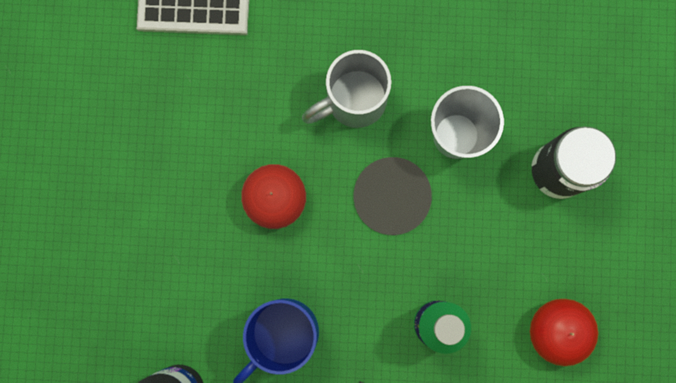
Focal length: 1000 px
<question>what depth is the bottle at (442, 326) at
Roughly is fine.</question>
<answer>approx. 102 cm</answer>
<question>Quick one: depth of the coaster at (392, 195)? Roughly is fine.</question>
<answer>approx. 117 cm</answer>
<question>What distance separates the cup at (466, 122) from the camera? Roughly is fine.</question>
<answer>approx. 117 cm</answer>
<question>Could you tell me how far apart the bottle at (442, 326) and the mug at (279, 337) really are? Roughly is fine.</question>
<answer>approx. 22 cm</answer>
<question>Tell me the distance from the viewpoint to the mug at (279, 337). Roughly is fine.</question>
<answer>approx. 115 cm</answer>
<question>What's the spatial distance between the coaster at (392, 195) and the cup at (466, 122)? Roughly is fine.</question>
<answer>approx. 12 cm</answer>
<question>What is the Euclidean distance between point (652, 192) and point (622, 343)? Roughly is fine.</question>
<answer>approx. 18 cm</answer>
